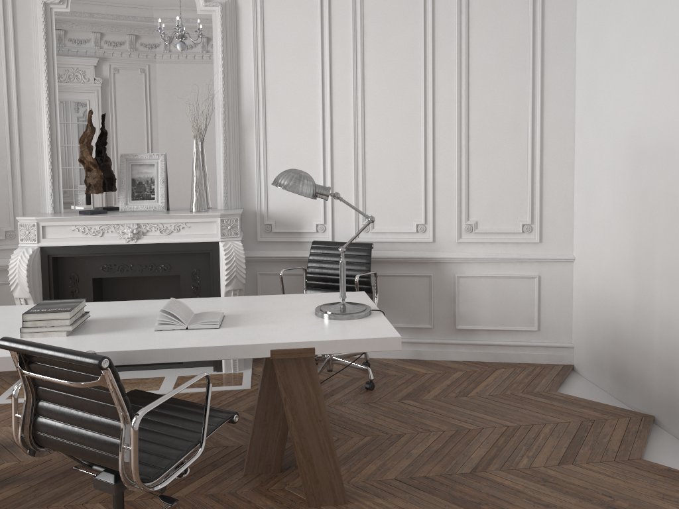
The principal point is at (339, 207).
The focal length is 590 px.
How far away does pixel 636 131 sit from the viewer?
3.47 meters

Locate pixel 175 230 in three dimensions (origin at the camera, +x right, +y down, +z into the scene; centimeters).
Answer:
(-114, 17, 409)

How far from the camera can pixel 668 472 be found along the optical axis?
2744 millimetres

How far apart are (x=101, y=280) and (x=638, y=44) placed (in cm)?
396

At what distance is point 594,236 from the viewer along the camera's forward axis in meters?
3.94

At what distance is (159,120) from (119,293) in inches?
52.9

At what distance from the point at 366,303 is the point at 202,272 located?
5.48 ft

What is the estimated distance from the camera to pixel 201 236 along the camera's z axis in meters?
4.11

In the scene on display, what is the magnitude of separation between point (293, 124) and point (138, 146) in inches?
46.0

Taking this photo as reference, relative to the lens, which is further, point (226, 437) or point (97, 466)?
point (226, 437)

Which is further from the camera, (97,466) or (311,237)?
(311,237)

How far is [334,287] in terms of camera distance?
13.5 feet

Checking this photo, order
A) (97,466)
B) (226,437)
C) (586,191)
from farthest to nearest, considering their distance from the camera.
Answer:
1. (586,191)
2. (226,437)
3. (97,466)

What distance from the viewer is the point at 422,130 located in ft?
14.1

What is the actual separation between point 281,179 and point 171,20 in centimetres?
230

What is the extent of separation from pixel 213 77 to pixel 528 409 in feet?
10.3

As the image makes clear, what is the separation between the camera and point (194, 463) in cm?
289

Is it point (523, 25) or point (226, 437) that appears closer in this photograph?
point (226, 437)

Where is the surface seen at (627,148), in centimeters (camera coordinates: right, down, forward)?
(175, -36, 355)

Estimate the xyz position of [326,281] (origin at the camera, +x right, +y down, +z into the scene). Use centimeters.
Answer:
(-9, 53, 414)

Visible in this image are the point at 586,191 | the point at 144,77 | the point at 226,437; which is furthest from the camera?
the point at 144,77

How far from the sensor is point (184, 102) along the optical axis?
4403 millimetres

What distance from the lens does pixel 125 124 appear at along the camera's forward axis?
436 cm
